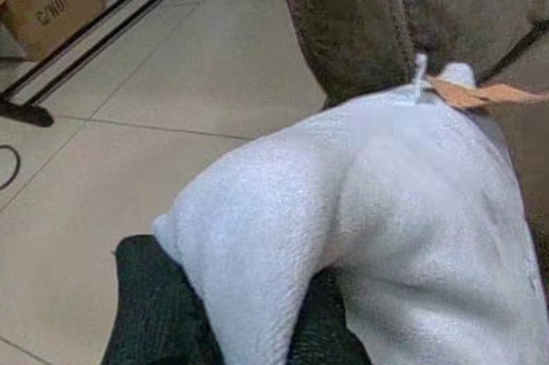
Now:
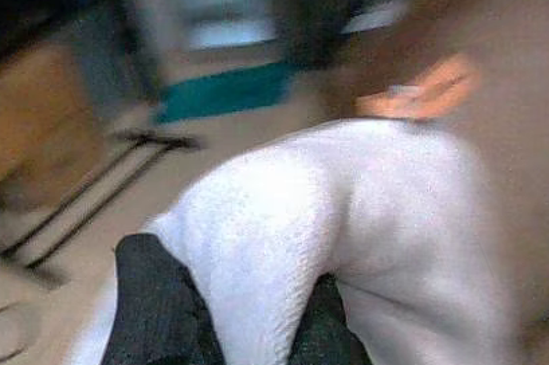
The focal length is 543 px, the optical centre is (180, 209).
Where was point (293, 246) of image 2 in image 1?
moved
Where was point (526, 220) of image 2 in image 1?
out of view
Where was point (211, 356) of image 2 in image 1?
on the gripper
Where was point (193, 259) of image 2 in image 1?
moved
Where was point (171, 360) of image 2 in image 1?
on the gripper
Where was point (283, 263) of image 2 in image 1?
moved
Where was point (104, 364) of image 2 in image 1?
on the gripper
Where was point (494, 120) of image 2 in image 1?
out of view
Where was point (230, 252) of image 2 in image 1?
moved
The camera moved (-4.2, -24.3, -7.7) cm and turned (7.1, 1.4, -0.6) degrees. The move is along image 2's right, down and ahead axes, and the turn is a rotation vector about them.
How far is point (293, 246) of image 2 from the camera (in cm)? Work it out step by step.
Match in image 1: it moved, so can't triangulate
Depth by eye ≈ 6.8 cm
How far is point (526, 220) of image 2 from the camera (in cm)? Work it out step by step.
Match in image 1: out of view, so can't triangulate
Depth by eye ≈ 48.1 cm
